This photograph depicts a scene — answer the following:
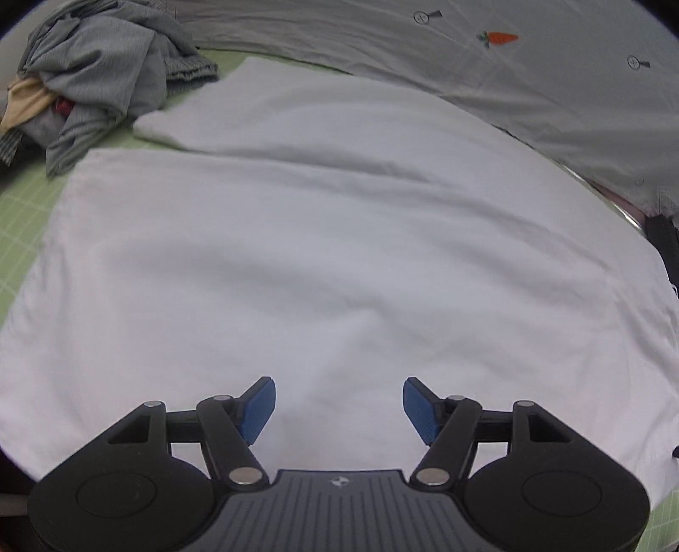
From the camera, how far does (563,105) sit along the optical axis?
0.40 metres

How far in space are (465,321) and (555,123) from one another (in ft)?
1.76

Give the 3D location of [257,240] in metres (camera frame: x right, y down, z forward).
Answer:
(-0.064, -0.053, 0.243)

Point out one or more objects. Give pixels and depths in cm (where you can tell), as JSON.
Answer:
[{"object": "white garment", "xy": [331, 254], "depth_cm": 23.3}, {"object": "green grid mat", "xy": [16, 212]}]

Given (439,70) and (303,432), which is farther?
(439,70)

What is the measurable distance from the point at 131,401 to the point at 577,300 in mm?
402

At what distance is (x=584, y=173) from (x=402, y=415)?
2.165ft

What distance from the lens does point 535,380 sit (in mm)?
220

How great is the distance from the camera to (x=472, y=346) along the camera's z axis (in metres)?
0.22

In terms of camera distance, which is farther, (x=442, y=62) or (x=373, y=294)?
(x=442, y=62)

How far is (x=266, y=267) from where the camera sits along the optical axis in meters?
0.23

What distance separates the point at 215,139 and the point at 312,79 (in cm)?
23.1

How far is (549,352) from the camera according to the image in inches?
9.25

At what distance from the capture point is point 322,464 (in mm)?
167

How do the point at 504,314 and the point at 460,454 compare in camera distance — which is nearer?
the point at 460,454

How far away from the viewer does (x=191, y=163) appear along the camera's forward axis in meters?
0.28

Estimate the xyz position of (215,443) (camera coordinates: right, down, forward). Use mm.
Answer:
(-31, 35, 72)

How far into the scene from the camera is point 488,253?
267 mm
